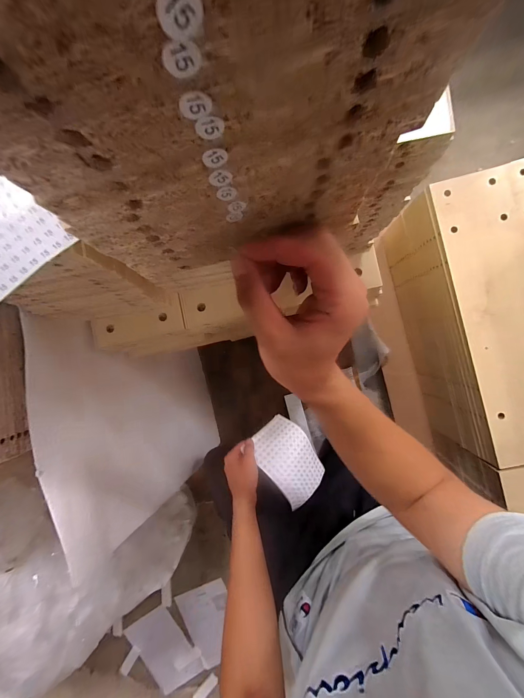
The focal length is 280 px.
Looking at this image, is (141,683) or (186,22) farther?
(141,683)

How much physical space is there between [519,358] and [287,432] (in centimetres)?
53.6

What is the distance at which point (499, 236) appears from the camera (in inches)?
24.46

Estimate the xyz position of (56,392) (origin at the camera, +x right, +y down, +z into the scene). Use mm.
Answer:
(-307, 65, 421)

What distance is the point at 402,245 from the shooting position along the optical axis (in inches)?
33.19

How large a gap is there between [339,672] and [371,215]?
1.457 ft

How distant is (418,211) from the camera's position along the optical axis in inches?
29.57

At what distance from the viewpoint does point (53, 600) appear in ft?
1.85

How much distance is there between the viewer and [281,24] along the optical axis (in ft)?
0.23

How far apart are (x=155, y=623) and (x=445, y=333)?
149.5 cm

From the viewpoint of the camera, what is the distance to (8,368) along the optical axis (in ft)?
1.21

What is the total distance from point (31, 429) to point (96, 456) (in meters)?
0.10

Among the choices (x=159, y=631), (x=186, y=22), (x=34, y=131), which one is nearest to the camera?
(x=186, y=22)

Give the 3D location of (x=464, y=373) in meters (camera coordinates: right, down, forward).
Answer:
(0.471, 0.058, 0.655)

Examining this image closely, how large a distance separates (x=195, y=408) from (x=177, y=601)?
91.1 cm

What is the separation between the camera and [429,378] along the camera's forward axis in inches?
31.90

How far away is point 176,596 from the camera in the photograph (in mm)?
1117

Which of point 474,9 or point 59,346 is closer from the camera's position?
point 474,9

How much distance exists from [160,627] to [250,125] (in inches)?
63.63

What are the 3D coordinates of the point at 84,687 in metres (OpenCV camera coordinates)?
(-0.719, 1.366, 1.138)

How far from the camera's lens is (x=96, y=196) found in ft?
0.39

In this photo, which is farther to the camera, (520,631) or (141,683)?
(141,683)

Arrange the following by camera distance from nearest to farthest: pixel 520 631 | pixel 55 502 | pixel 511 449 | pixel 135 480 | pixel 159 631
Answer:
1. pixel 520 631
2. pixel 55 502
3. pixel 135 480
4. pixel 511 449
5. pixel 159 631
